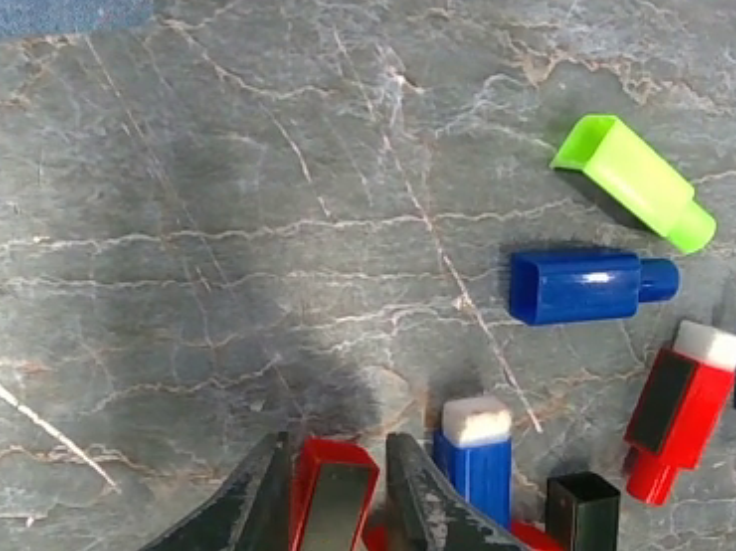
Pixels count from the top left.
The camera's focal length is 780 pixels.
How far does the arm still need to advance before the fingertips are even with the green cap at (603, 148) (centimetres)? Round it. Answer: about 4 centimeters
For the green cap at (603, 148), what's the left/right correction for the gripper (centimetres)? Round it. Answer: 5 centimeters right
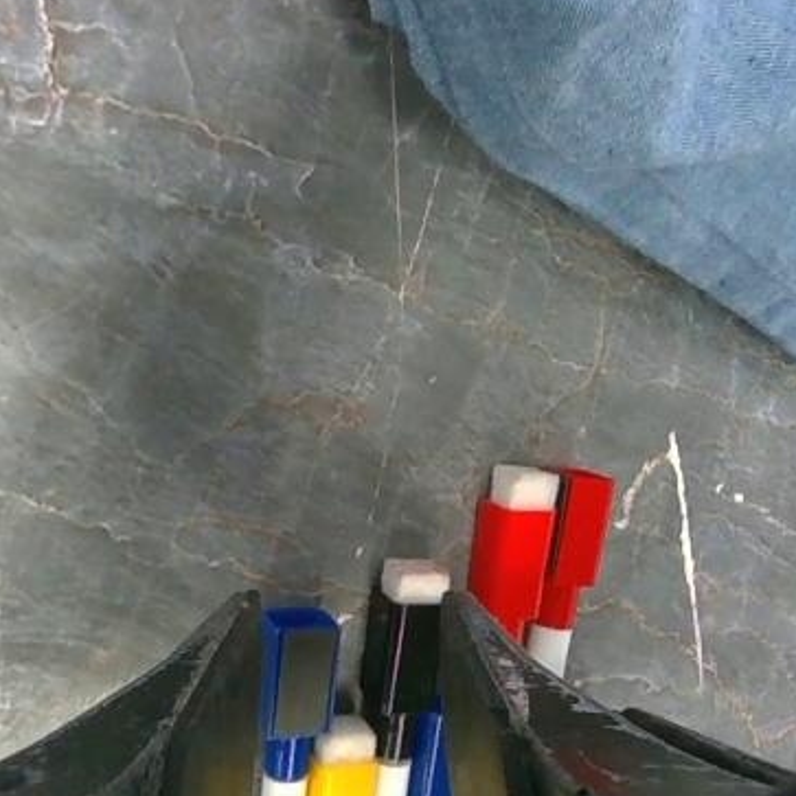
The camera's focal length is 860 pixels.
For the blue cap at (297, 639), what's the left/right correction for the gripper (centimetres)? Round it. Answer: 1 centimeter left
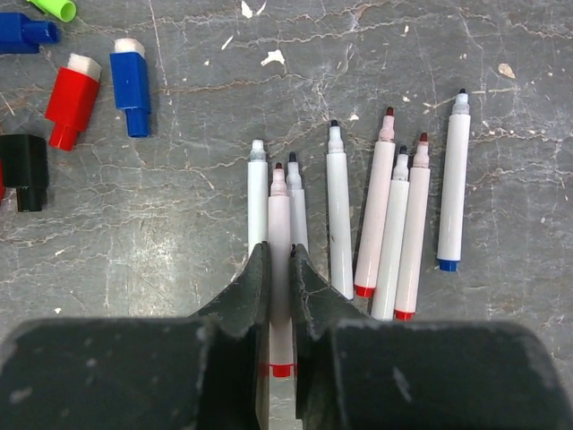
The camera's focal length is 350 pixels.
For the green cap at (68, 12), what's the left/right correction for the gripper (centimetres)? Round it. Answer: 9 centimeters left
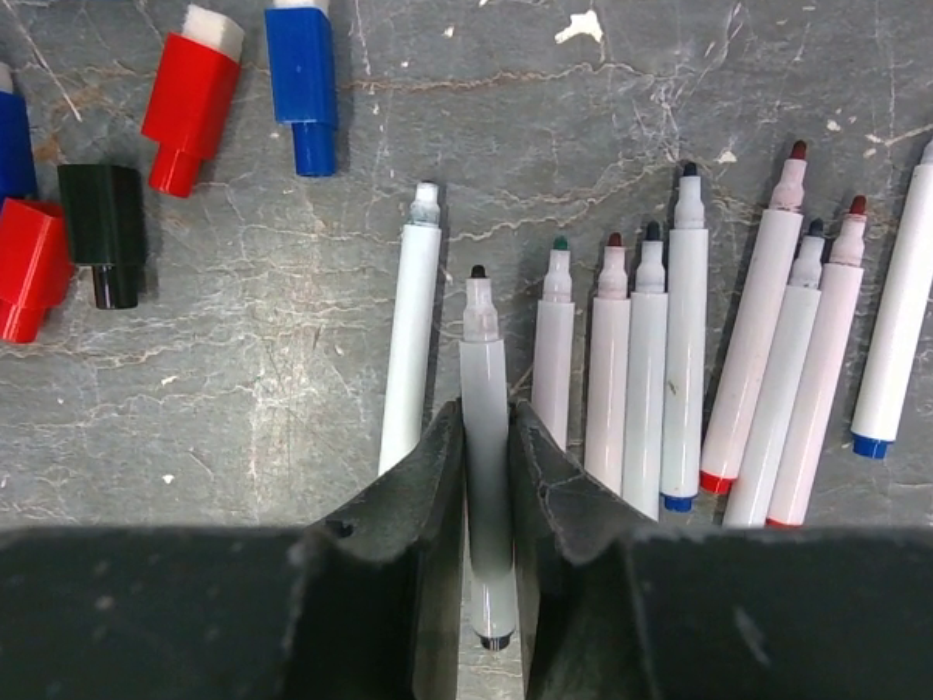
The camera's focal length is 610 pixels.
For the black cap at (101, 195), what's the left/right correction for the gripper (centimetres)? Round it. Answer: 9 centimeters left
